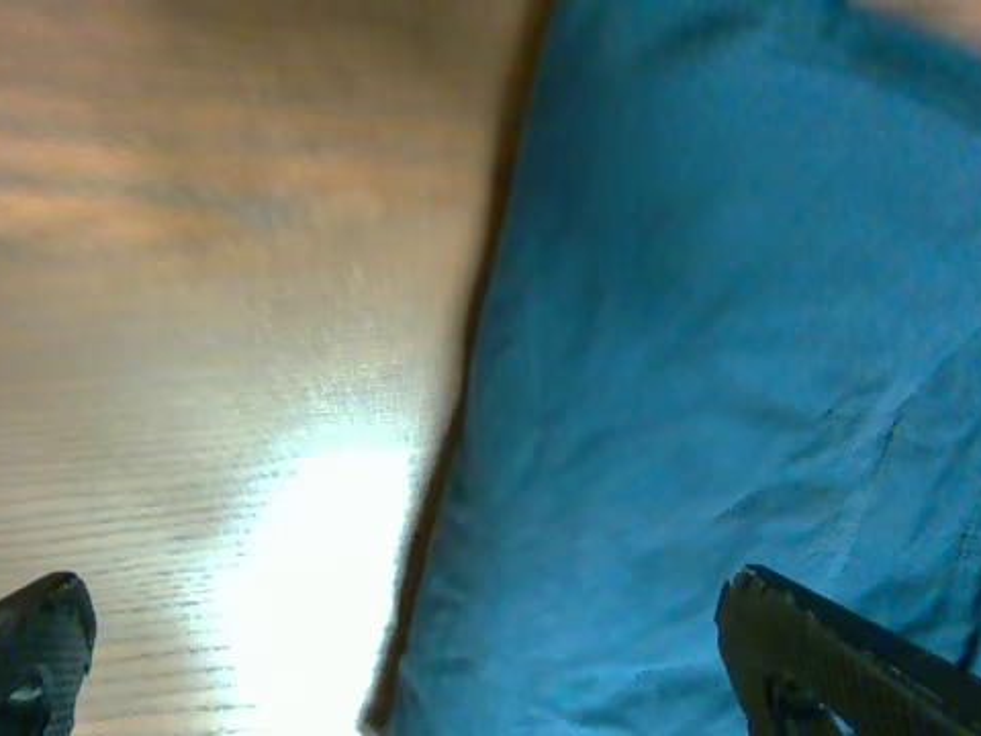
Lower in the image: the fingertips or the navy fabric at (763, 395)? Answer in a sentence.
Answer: The fingertips are lower in the image.
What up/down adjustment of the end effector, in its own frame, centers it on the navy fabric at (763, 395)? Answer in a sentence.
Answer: Shift 37 mm down.
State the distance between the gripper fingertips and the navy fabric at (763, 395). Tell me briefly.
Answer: Around 185 mm to the navy fabric.
